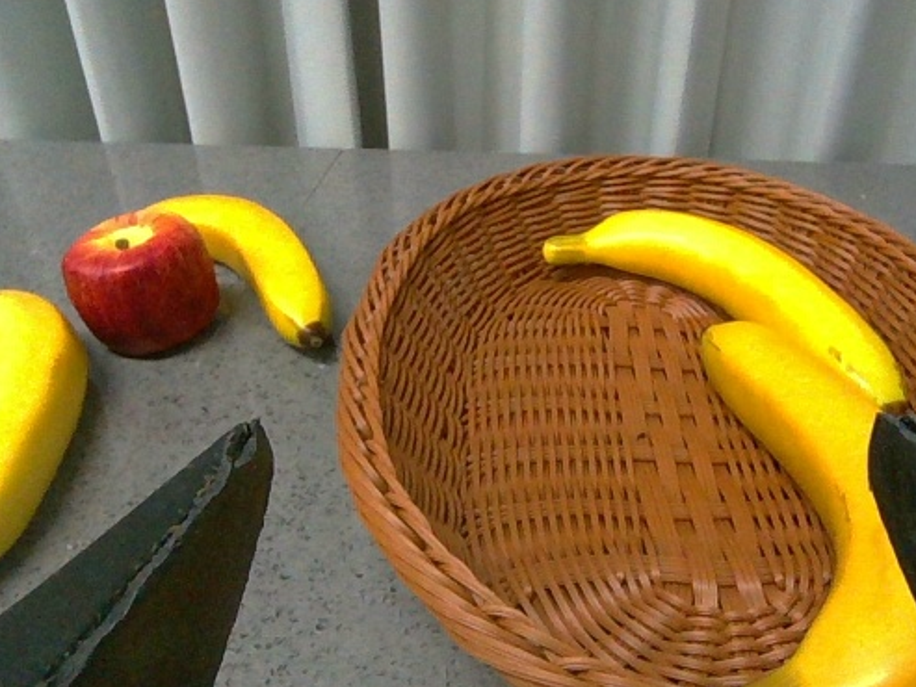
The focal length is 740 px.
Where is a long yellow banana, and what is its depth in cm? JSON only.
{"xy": [249, 238], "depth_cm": 41.1}
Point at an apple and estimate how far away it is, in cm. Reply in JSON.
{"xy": [142, 285], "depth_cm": 35.1}
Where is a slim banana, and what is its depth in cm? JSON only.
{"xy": [706, 257], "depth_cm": 37.8}
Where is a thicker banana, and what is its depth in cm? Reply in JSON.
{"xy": [868, 652], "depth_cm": 18.4}
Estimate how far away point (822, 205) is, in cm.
37.8
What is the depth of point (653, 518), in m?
0.273
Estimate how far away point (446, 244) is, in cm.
36.8
